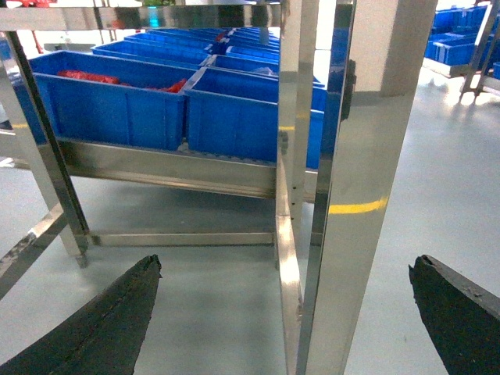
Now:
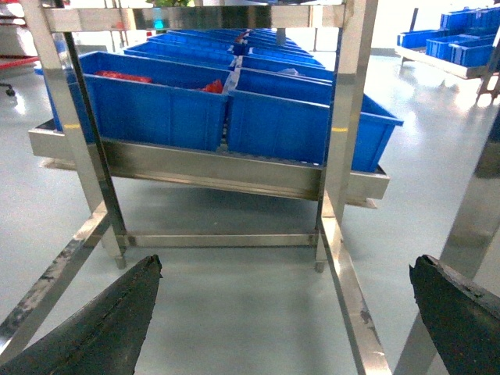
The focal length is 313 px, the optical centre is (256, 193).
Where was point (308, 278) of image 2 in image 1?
[269, 276]
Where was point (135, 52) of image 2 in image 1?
[104, 52]
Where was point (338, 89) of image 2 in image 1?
[282, 87]
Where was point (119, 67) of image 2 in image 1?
[84, 67]
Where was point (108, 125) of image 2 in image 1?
[67, 125]
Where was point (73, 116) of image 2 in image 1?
[20, 115]
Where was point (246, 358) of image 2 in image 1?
[196, 356]
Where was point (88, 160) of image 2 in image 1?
[40, 160]
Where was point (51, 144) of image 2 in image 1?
[8, 144]
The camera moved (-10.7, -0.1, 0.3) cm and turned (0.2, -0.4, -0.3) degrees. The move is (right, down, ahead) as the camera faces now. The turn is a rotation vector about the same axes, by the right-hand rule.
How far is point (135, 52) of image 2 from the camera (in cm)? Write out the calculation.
Same point in image 1: (104, 52)
Lens distortion: small
Corrected for the turn = (104, 52) rotated by (-0.2, 0.4, 0.3) degrees = (108, 53)
Parallax in x = 108 - 135 = -27 px
Pixels from centre = 108 - 256 = -148 px
Depth = (focal length * move right - pixels from centre * move ahead) / parallax = (313 * (-10.7) - (-148) * 0.3) / (-27) = (-3349.1 - (-44.4)) / (-27) = -3304.7 / (-27) = 122.4 cm
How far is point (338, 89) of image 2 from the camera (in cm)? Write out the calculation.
Same point in image 1: (282, 87)
Lens distortion: small
Corrected for the turn = (282, 87) rotated by (-0.2, 0.4, 0.3) degrees = (285, 88)
Parallax in x = 285 - 338 = -53 px
Pixels from centre = 285 - 256 = 29 px
Depth = (focal length * move right - pixels from centre * move ahead) / parallax = (313 * (-10.7) - 29 * 0.3) / (-53) = (-3349.1 - 8.7) / (-53) = -3357.8 / (-53) = 63.4 cm
